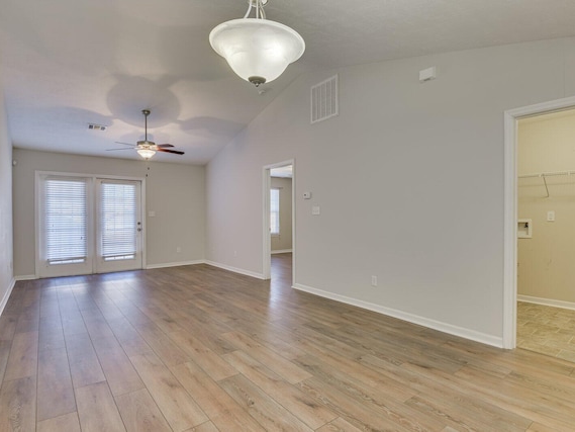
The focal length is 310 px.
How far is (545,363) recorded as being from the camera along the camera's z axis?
8.19ft

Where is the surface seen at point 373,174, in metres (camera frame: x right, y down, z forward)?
(1.09, -0.52, 3.93)

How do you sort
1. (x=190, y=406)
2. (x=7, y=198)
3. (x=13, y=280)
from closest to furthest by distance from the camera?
(x=190, y=406), (x=7, y=198), (x=13, y=280)

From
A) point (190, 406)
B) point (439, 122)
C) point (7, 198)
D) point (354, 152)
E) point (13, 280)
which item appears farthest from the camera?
point (13, 280)

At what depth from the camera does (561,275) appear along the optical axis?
399cm

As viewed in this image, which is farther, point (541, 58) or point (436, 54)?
point (436, 54)

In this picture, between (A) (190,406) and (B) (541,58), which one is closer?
(A) (190,406)

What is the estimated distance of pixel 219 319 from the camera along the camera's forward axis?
3725 millimetres

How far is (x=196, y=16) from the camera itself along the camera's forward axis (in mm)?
3155

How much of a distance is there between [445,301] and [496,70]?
2.31 meters

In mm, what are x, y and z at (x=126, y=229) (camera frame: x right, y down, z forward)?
(-3643, 300, 7285)

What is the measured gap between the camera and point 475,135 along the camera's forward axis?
9.86ft

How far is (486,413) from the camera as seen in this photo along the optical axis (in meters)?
1.90

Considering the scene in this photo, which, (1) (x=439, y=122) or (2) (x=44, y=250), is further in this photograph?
(2) (x=44, y=250)

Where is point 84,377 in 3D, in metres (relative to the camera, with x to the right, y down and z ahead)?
(-1.53, 1.22, 2.43)

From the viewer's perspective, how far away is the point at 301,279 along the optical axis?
5.05m

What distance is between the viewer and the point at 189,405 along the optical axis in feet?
6.71

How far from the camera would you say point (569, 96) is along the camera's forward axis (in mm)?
2474

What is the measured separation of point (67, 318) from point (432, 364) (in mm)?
4037

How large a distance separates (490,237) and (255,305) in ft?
9.53

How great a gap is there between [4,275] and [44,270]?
202 centimetres

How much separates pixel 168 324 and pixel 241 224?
317 cm

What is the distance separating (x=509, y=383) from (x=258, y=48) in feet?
9.14
